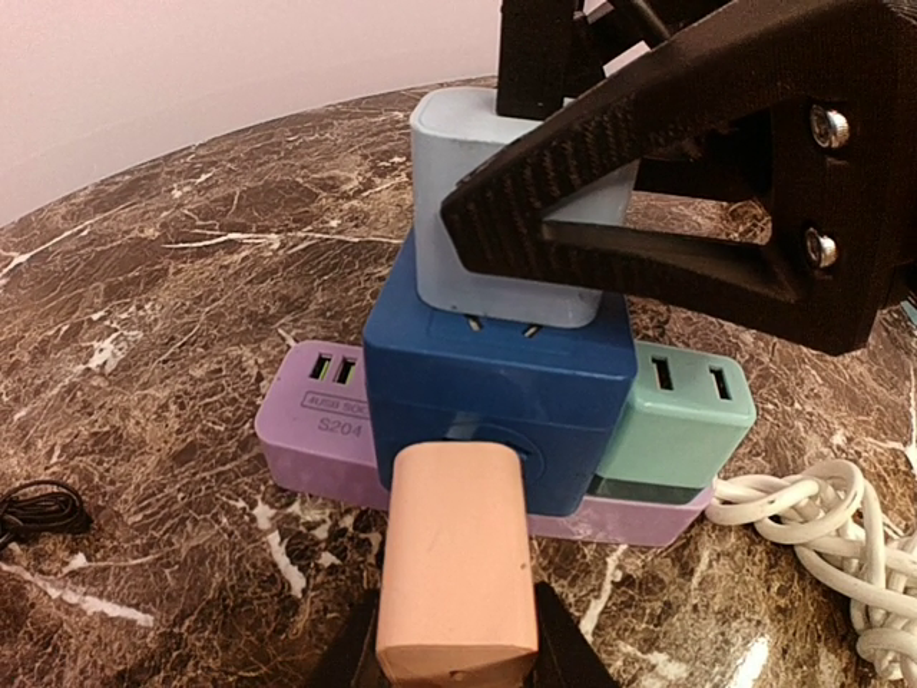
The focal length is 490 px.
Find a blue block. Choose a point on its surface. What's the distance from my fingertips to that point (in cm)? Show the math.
Where the fingertips would meet: at (458, 606), depth ≈ 9.2 cm
Blue block: at (542, 394), depth ≈ 10.6 cm
Forward = object depth − fingertip depth = 10.6 − 9.2 = 1.4 cm
Right of the fingertips ≈ 1.8 cm
Down from the fingertips ≈ -4.3 cm
Distance = √(forward² + right² + down²) = √(1.4² + 1.8² + (-4.3)²) = 4.9 cm
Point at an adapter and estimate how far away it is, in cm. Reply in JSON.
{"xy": [317, 462], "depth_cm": 14.9}
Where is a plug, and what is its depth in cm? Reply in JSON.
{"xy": [689, 414], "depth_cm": 11.4}
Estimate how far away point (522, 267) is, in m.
0.086
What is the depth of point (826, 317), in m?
0.064
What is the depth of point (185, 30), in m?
0.350
